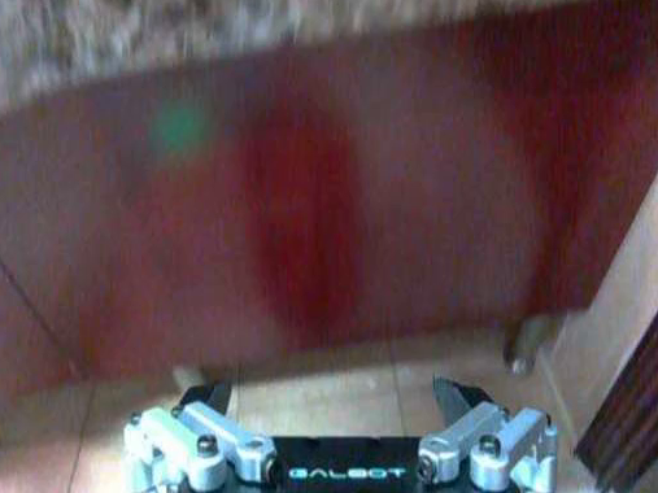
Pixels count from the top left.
What's the length of the vector from the spot at pixel x=506, y=249 to the spot at pixel x=97, y=254?
a) 0.52 m
b) 1.15 m
Answer:
a)
So how far away from us is the spot at pixel x=26, y=26 in this picture?
a) 0.55 m
b) 0.29 m
c) 1.04 m
Answer:
b)
Of the spot at pixel x=160, y=214 and the spot at pixel x=506, y=249, which one is farther from the camera?
a) the spot at pixel x=160, y=214
b) the spot at pixel x=506, y=249
Answer:
b)
depth of the spot at pixel x=584, y=347
a) 0.72 m
b) 1.54 m
Answer:
a)
Which of these is closer to the viewer: the spot at pixel x=49, y=462 or the spot at pixel x=97, y=254?
a) the spot at pixel x=97, y=254
b) the spot at pixel x=49, y=462
Answer:
a)
Let me know the depth of the spot at pixel x=296, y=168.
a) 0.46 m
b) 0.21 m
c) 0.10 m
d) 0.04 m
Answer:
a)
Report the point-to-point distance between the spot at pixel x=26, y=26 and the spot at pixel x=584, y=347.
a) 0.46 m
b) 0.81 m
c) 0.26 m
d) 0.15 m
Answer:
b)
